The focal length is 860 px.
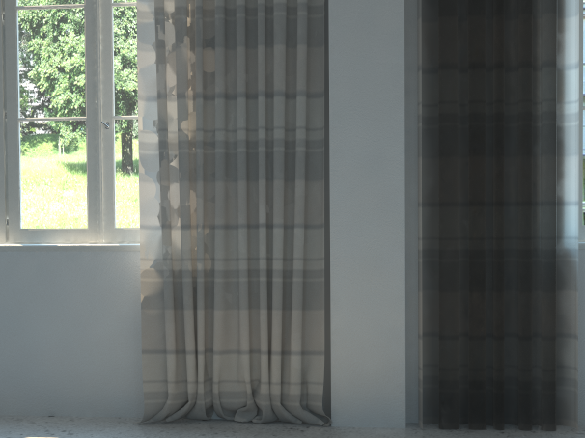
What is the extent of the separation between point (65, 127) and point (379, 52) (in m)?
1.75

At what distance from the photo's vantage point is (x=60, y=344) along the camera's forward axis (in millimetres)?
4575

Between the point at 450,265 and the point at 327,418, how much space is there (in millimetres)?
994

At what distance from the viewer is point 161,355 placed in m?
4.40

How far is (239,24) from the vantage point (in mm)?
4363

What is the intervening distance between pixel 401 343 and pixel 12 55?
2605 mm

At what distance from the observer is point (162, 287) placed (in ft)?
14.5

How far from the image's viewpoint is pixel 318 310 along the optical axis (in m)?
4.32

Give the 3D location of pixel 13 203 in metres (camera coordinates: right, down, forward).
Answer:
(-1.53, -0.09, 4.71)

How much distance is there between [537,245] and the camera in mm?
4279

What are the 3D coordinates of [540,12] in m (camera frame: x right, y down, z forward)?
(1.23, -1.03, 4.27)

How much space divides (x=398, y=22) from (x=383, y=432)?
2018 millimetres

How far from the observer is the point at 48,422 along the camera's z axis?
14.6 ft

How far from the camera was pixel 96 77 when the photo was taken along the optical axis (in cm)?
464

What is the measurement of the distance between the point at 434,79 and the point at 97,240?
198 cm

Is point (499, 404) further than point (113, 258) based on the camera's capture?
No

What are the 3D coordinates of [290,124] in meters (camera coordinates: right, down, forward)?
(-0.01, -0.48, 4.39)

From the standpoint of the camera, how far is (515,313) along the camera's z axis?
4275 millimetres

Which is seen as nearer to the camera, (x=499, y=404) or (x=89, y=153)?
(x=499, y=404)

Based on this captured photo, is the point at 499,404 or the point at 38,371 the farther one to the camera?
the point at 38,371

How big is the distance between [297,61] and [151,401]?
1883 millimetres
